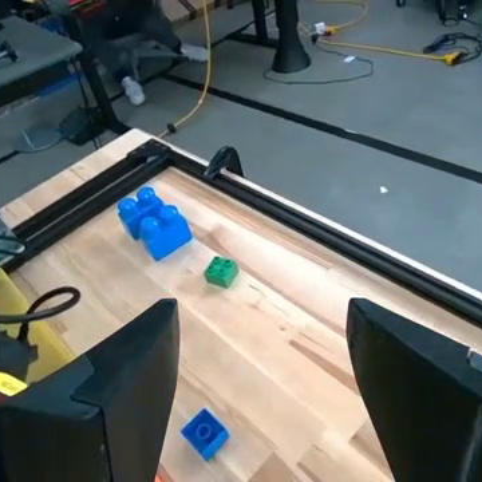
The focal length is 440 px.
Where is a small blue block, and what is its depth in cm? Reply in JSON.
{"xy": [206, 434], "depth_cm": 41.6}
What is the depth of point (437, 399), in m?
0.07
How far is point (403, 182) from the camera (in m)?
1.96
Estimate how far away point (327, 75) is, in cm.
285.4
